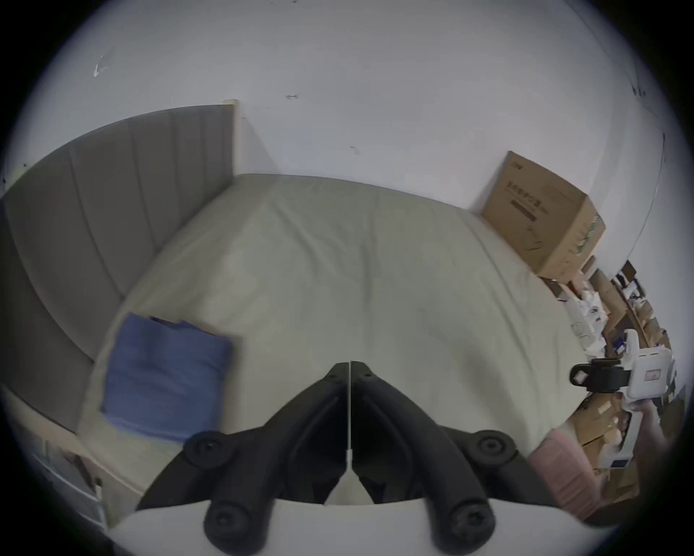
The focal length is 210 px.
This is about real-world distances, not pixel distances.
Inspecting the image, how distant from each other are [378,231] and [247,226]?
0.44m

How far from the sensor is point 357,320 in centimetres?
41.5

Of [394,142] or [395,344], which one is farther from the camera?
[394,142]

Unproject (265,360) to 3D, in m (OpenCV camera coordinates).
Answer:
(-0.139, 0.138, 0.314)

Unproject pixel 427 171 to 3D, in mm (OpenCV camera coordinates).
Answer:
(418, -559, 929)

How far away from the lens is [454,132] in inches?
30.30

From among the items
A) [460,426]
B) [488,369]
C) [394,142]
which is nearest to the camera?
[460,426]

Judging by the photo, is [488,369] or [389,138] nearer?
[488,369]

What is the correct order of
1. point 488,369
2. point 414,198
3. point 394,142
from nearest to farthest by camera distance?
point 488,369 < point 394,142 < point 414,198

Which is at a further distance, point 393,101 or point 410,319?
point 393,101

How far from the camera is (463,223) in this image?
104.1 cm

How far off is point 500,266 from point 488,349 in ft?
1.79

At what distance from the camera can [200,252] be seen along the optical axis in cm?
46.4

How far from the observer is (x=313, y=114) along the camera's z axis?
0.70 m

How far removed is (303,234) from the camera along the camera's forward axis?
0.60 meters

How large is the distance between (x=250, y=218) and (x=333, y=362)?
546mm

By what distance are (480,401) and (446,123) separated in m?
1.12

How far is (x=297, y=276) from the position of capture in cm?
47.1

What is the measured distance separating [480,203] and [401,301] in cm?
105.8

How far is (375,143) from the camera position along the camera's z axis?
0.82 meters

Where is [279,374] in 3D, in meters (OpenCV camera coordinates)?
(-0.111, 0.156, 0.303)

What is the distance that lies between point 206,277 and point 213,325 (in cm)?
14.3

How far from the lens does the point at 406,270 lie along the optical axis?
22.62 inches
